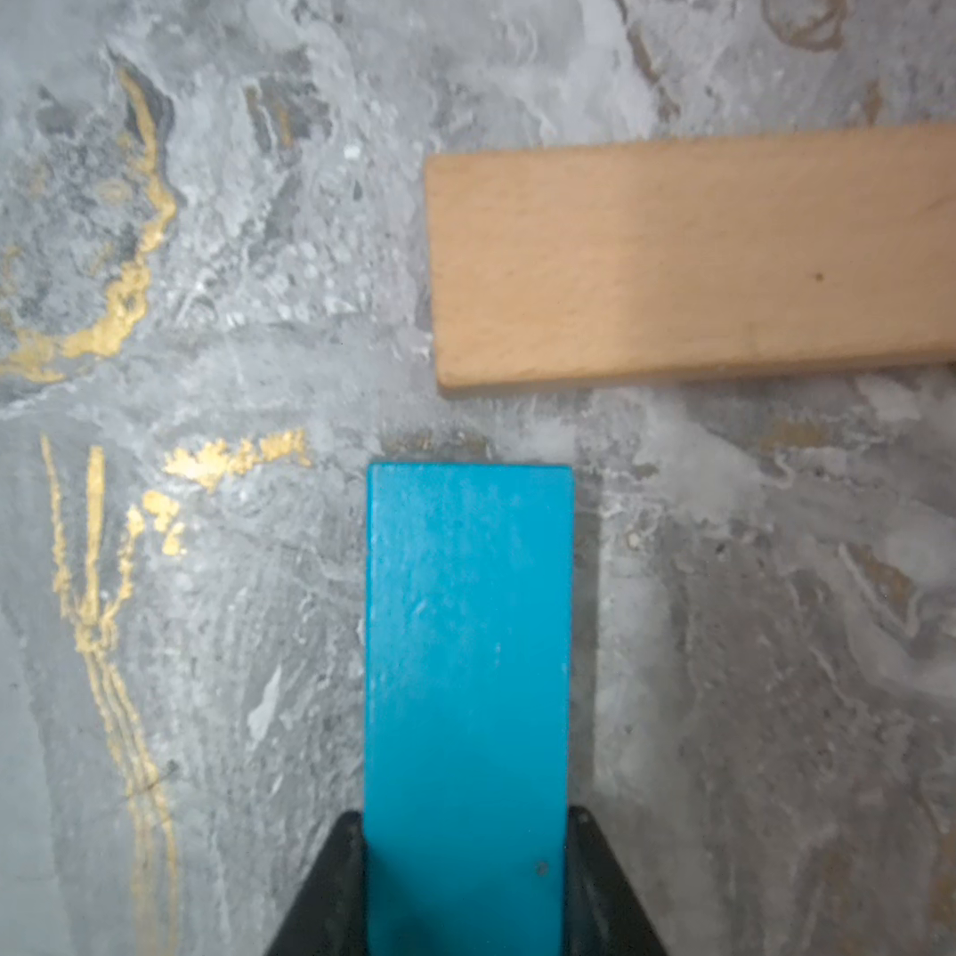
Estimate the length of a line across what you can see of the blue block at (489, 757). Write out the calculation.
Physical size ≈ 2.9 cm
Edges: (365, 755), (567, 759)
Size in pixels = √((567 - 365)² + (759 - 755)²) = 202 px
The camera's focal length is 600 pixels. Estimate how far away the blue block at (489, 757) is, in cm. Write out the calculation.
Depth = focal length × physical size / size in pixels = 600 × 2.9 / 202 = 8.6 cm
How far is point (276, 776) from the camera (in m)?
0.10
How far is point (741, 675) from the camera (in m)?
0.10
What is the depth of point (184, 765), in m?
0.10
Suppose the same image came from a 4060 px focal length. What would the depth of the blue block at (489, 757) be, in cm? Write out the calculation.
Depth = focal length × physical size / size in pixels = 4060 × 2.9 / 202 = 58.3 cm
